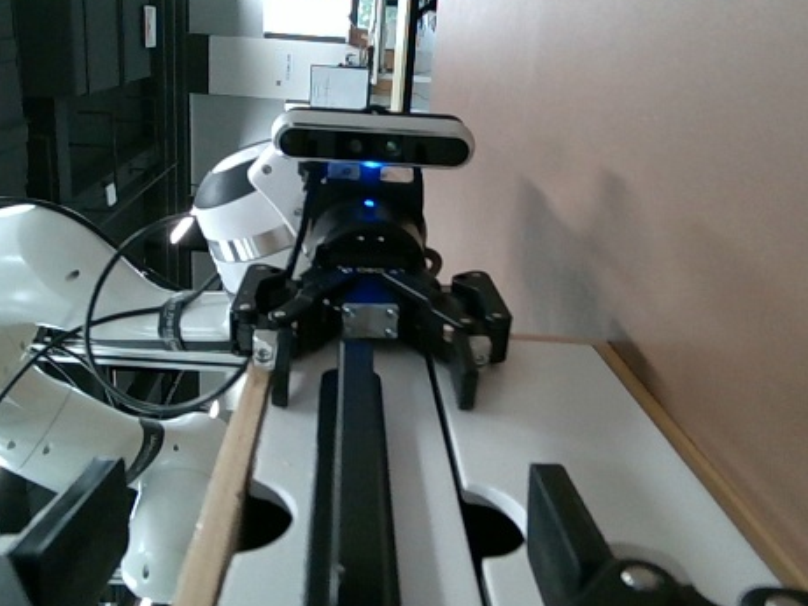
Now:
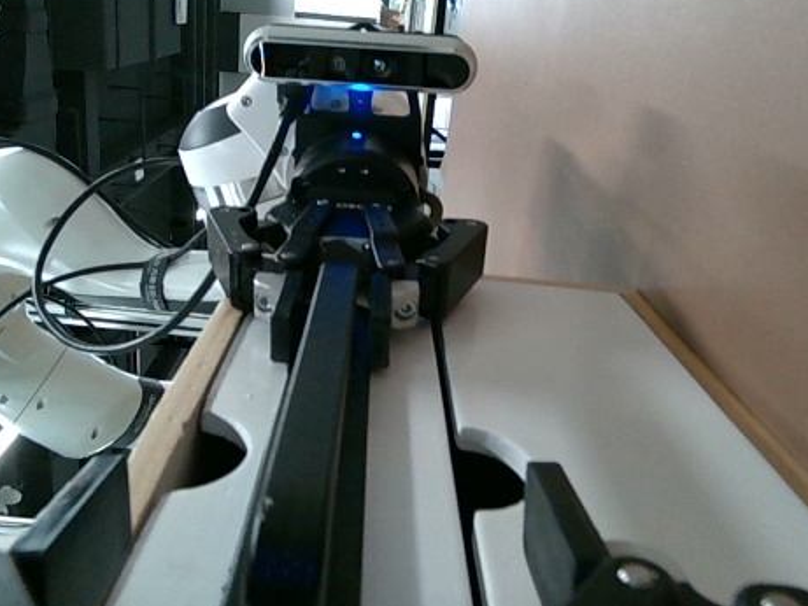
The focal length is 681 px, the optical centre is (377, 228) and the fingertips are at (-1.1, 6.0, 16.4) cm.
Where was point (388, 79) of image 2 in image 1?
[398, 158]
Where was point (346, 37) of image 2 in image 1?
[361, 122]
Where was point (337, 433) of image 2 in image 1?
[380, 502]
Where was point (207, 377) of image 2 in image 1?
[249, 448]
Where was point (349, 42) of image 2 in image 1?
[365, 128]
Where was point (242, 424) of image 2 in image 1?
[285, 489]
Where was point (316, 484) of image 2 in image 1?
[371, 551]
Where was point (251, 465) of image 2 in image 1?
[300, 526]
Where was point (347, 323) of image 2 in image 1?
[371, 390]
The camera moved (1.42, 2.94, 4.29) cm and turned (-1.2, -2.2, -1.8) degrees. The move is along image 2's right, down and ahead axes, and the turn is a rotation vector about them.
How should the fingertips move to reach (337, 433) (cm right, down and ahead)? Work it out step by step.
In image 1: (380, 502)
Lens distortion: small
Corrected for the turn = (380, 502) rotated by (1.2, 2.2, 1.8) degrees = (398, 486)
Shift in x = 398 - 337 = 61 px
Pixels from centre = 398 - 377 = 21 px
Depth = (focal length * move right - pixels from centre * move ahead) / shift = (681 * 1.42 - 21 * 4.29) / 61 = (967.02 - 90.09) / 61 = 876.93 / 61 = 14.4 cm
Right of the camera = (x - centre x) * depth / focal length = (337 - 377) * 14.4 / 681 = -0.8 cm
Down from the camera = (y - centre y) * depth / focal length = (433 - 228) * 14.4 / 681 = 4.3 cm
From the fingertips = (right, down, depth) - fingertips = (-0.8, 4.3, 14.4) - (-1.1, 6.0, 16.4) = (0.3, -1.7, -2.0) cm
Between the fingers? no
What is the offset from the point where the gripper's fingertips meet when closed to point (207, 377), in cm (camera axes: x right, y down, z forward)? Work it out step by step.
In image 1: (249, 448)
Lens distortion: small
Corrected for the turn = (249, 448) rotated by (1.2, 2.2, 1.8) degrees = (270, 427)
Shift in x = 270 - 207 = 63 px
Pixels from centre = 270 - 377 = -107 px
Depth = (focal length * move right - pixels from centre * move ahead) / shift = (681 * 1.42 - (-107) * 4.29) / 63 = (967.02 - (-459.03)) / 63 = 1426.05 / 63 = 22.6 cm
Right of the camera = (x - centre x) * depth / focal length = (207 - 377) * 22.6 / 681 = -5.6 cm
Down from the camera = (y - centre y) * depth / focal length = (377 - 228) * 22.6 / 681 = 4.9 cm
From the fingertips = (right, down, depth) - fingertips = (-5.6, 4.9, 22.6) - (-1.1, 6.0, 16.4) = (-4.5, -1.1, 6.2) cm
Between the fingers? no
